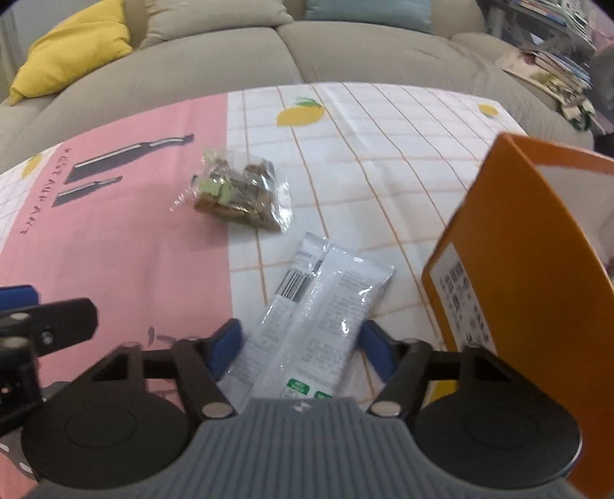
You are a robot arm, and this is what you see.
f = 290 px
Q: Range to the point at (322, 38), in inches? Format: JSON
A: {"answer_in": 20.8}
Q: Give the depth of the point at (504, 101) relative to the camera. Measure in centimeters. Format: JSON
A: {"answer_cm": 46.2}
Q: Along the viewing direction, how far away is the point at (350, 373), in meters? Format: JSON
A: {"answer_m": 0.151}
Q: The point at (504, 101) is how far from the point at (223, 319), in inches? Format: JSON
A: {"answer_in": 27.9}
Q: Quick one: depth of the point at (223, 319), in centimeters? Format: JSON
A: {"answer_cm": 16.8}
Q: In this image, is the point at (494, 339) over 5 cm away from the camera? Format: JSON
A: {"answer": true}
